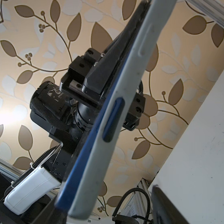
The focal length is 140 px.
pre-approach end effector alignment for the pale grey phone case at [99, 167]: 4 mm to the left and 38 mm up
